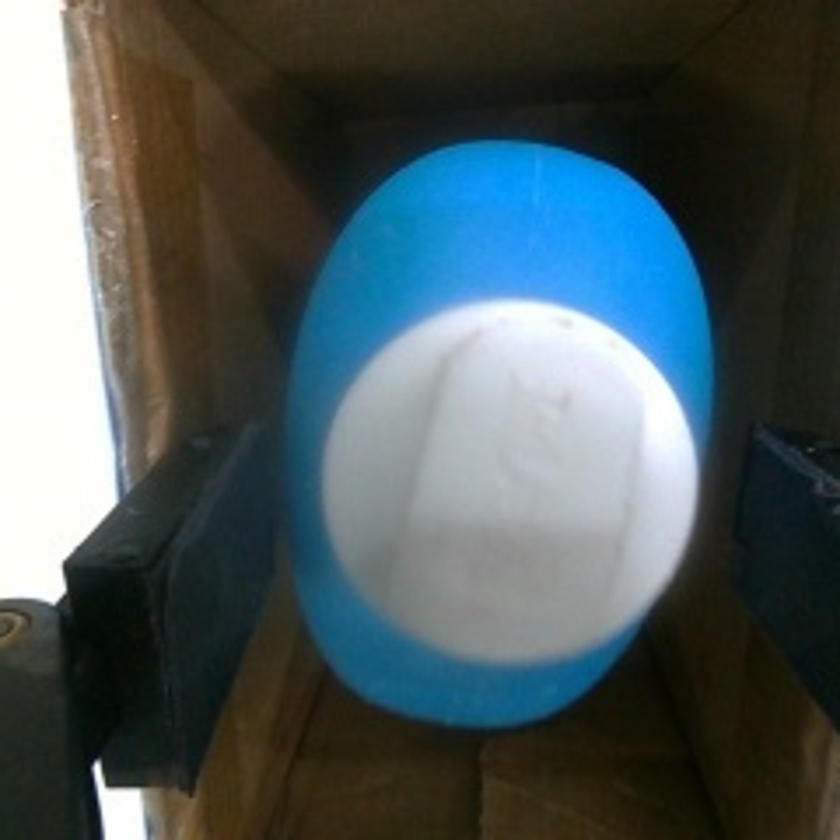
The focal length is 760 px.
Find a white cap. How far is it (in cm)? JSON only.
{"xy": [512, 470], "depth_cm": 7.1}
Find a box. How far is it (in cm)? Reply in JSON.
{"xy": [764, 103], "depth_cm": 12.6}
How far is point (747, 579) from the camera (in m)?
0.093
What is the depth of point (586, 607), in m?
0.074
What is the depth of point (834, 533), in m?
0.075
